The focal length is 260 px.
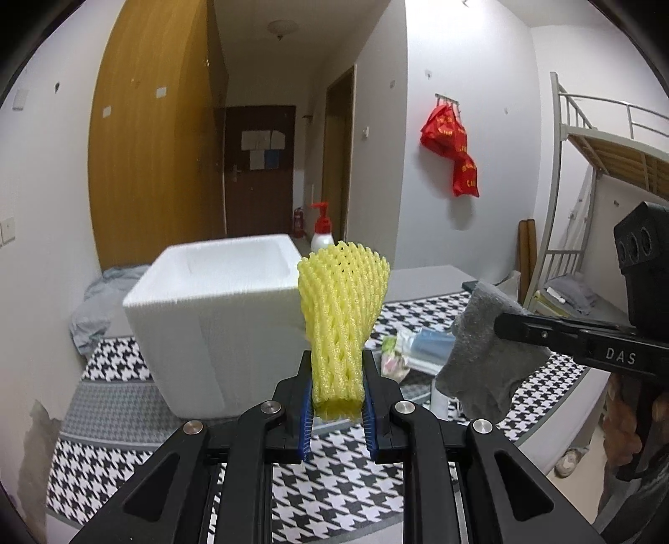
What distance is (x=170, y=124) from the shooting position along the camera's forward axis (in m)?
0.91

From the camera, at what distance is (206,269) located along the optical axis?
0.33 metres

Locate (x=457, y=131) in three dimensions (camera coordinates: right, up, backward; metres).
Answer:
(0.707, 0.934, -1.174)

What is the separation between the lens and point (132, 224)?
41.64 inches

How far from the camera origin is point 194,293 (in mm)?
190

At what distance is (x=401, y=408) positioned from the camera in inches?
3.08

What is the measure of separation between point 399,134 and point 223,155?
2.83 metres

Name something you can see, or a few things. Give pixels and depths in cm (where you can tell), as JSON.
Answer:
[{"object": "yellow foam net sleeve", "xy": [341, 318]}, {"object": "desk", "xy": [126, 368], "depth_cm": 29.2}, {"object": "grey cloth", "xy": [485, 356], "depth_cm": 16.5}, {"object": "foam box", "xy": [218, 318], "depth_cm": 19.9}]

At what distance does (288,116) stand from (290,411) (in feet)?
13.19

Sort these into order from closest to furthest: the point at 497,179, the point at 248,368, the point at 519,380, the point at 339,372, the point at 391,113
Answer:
the point at 339,372 → the point at 519,380 → the point at 248,368 → the point at 391,113 → the point at 497,179

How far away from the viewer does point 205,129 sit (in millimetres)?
1697

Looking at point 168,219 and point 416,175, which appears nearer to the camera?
point 168,219

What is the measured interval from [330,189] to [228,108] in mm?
2075

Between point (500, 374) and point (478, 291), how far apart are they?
0.216 feet

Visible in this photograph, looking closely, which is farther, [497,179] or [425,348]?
[497,179]

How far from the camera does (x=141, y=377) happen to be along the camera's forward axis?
0.936ft

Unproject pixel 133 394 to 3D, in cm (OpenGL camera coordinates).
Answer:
(-28.2, -14.4, -25.4)

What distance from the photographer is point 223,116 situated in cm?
274.9
